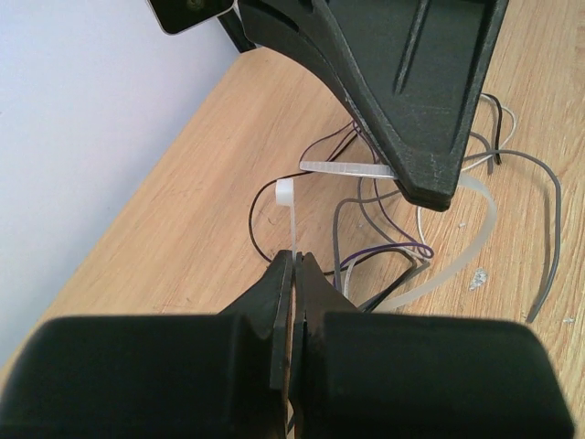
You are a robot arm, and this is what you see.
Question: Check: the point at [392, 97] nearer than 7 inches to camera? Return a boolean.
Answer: true

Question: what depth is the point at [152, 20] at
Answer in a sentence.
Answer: The point at [152, 20] has a depth from the camera of 25.3 inches.

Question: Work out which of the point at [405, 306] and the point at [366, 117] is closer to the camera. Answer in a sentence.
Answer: Of the point at [405, 306] and the point at [366, 117], the one in front from the camera's view is the point at [366, 117].

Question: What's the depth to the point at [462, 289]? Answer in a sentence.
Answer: The z-distance from the camera to the point at [462, 289] is 9.5 inches.

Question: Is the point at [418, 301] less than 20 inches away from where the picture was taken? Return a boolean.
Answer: true

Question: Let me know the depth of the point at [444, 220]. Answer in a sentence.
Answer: From the viewpoint of this photo, the point at [444, 220] is 11.0 inches away.

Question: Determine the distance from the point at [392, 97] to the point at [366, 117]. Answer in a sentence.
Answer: Going straight from the point at [392, 97] to the point at [366, 117] covers 0.4 inches.

